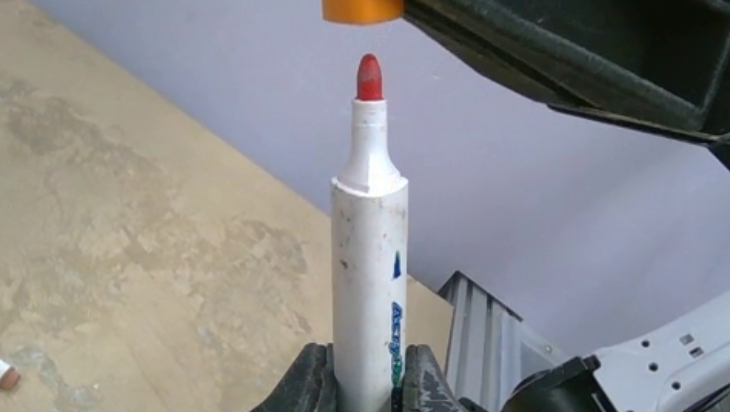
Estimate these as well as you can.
**Question:** Find the distance between the red-tipped pen at pixel (368, 272) and the camera. Measure in centimeters.
**Answer:** approximately 10.7 centimetres

**Question:** Please determine how far apart the red-tipped pen at pixel (368, 272) and the spot at pixel (465, 383) are. Measure in centimeters.
**Answer:** approximately 54.7 centimetres

**Question:** Kindly provide the distance between the spot at pixel (419, 205) and the spot at pixel (586, 300). Measure in centimeters.
**Answer:** approximately 22.4 centimetres

